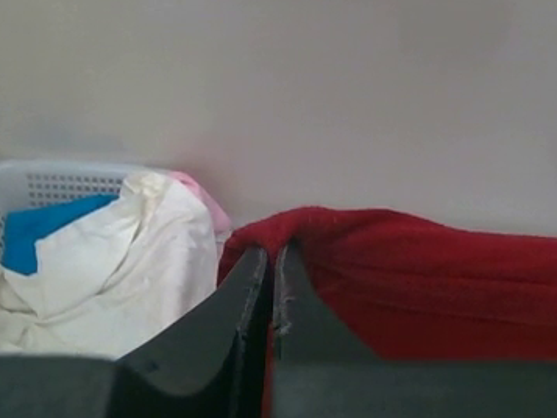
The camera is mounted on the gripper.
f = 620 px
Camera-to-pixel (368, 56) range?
68.7 cm
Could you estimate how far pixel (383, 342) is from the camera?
15.6 cm
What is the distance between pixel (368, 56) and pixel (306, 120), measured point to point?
11.5 cm
